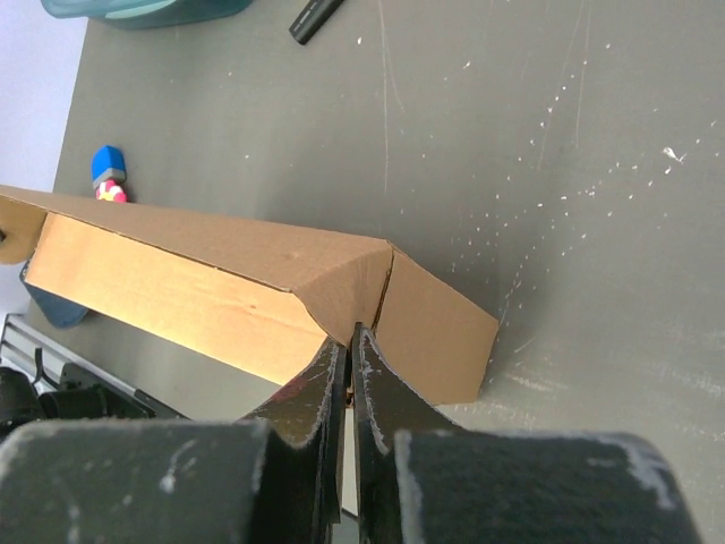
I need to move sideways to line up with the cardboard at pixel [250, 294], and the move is 4 centimeters to the left.
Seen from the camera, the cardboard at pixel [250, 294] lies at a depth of 19 centimeters.
